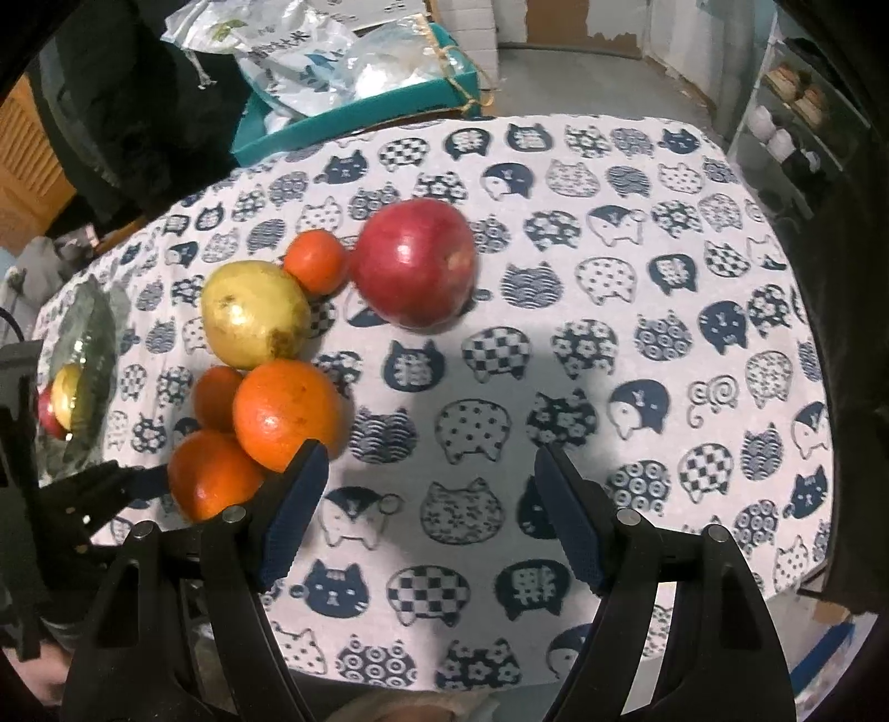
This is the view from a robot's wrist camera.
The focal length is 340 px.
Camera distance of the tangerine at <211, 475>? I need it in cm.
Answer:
13.5 cm
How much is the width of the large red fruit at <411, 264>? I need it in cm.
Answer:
6.6 cm
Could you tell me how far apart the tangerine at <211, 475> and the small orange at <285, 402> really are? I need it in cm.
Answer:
5.4 cm
